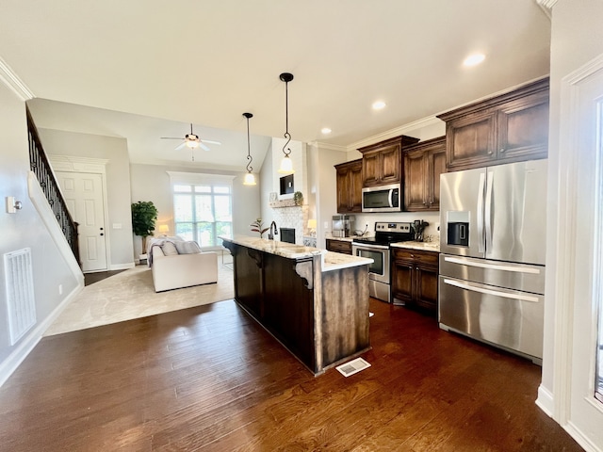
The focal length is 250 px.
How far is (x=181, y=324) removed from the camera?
3.17m

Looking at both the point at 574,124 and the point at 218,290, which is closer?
the point at 574,124

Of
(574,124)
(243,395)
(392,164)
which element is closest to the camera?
(574,124)

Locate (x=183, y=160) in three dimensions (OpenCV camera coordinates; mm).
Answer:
(-3845, -2129, 8031)

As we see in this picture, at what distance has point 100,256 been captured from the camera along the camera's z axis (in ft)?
20.1

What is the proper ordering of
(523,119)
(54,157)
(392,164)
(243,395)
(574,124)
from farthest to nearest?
(54,157)
(392,164)
(523,119)
(243,395)
(574,124)

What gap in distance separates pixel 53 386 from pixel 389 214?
15.2ft

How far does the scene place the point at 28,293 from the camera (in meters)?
2.66

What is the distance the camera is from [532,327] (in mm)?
2205

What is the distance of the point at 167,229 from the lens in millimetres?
7664

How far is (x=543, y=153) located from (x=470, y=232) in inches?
36.1

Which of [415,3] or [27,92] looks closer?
[415,3]

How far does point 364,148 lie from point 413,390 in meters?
3.63

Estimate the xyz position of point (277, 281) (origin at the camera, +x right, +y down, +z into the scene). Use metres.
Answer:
(-0.27, 0.61, 2.73)

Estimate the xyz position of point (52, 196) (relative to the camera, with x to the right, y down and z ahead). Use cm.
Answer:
(-452, -54, 448)

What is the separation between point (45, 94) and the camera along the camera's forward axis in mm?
2844

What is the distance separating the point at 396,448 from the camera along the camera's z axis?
144 centimetres

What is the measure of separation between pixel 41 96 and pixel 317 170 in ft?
13.2

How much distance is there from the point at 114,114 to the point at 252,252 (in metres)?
5.37

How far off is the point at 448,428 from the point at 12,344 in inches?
145

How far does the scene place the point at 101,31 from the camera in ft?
6.21

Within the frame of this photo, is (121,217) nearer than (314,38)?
No

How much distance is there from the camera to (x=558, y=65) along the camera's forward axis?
1571 mm
